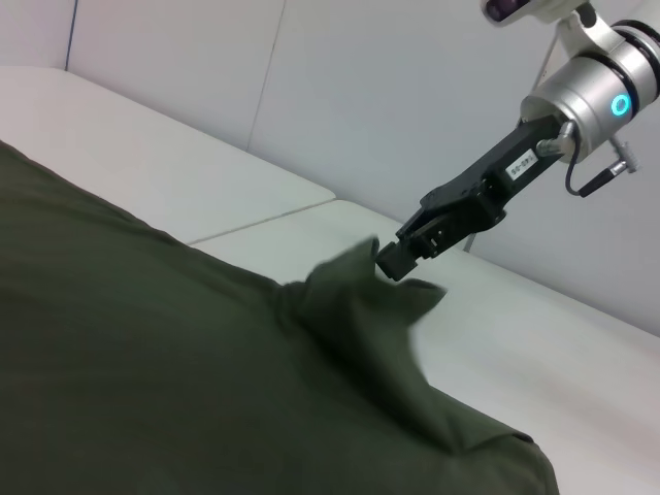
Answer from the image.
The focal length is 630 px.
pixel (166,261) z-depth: 54.5 cm
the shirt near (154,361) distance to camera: 41.1 cm
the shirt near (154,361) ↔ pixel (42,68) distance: 79.6 cm
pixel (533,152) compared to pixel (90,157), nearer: Pixel (533,152)
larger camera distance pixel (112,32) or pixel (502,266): Pixel (112,32)
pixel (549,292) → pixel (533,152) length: 37.7 cm
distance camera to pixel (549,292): 80.4 cm
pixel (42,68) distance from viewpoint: 102.8 cm
